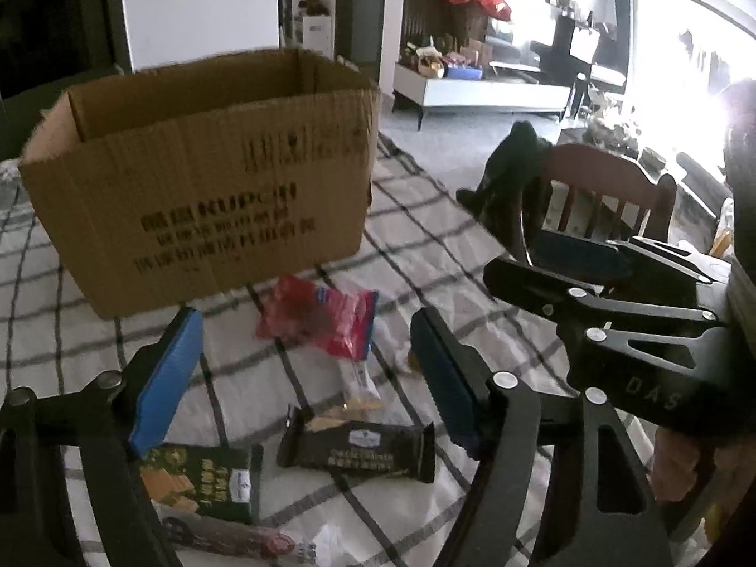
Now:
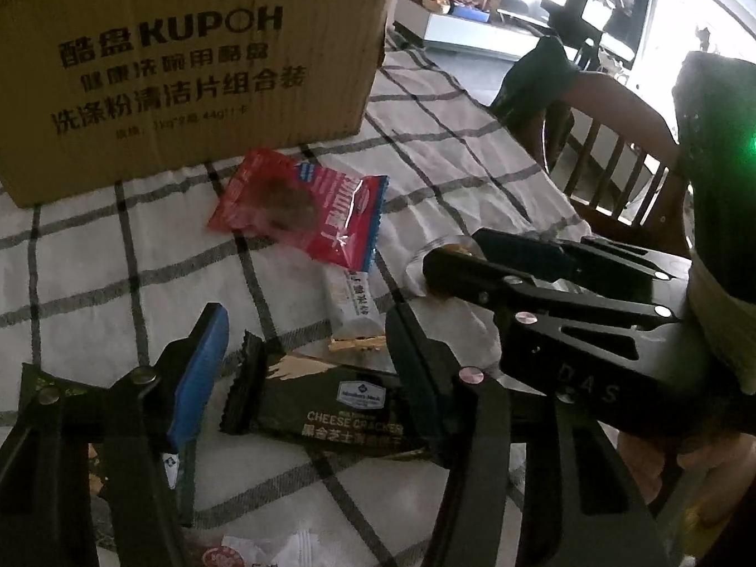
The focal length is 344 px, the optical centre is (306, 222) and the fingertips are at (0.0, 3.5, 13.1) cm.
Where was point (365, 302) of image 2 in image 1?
[365, 380]
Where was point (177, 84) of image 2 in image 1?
[226, 239]
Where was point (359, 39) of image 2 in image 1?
[352, 193]
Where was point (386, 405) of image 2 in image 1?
[381, 443]
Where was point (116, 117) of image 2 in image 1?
[182, 261]
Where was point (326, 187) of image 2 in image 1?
[336, 305]
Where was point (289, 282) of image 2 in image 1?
[314, 370]
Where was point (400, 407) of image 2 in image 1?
[395, 442]
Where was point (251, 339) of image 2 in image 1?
[292, 408]
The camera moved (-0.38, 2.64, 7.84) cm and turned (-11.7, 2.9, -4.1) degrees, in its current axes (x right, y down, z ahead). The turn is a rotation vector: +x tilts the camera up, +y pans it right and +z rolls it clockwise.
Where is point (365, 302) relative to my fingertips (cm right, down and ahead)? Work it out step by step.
Same point in image 1: (365, 380)
Lens distortion: too large to triangulate
Depth by eye ≈ 14.1 cm
Right of the camera = (x - centre x) · depth / focal length = (365 - 306) · 14.1 / 344 = 2.4 cm
Down from the camera = (y - centre y) · depth / focal length = (302 - 222) · 14.1 / 344 = 3.3 cm
From the fingertips = (right, down, depth) - fingertips = (2.4, 3.3, 14.1) - (0.0, 3.5, 13.1) = (2.4, -0.2, 1.0) cm
If I closed now, would that point be between the fingertips? maybe
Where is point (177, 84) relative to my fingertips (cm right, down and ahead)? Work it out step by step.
Same point in image 1: (226, 239)
Lens distortion: too large to triangulate
Depth by eye ≈ 14.6 cm
Right of the camera ≈ -6.2 cm
Down from the camera ≈ -6.6 cm
From the fingertips = (right, down, depth) - fingertips = (-6.2, -6.6, 14.6) - (0.0, 3.5, 13.1) = (-6.2, -10.1, 1.5) cm
If I closed now, would that point be between the fingertips? no
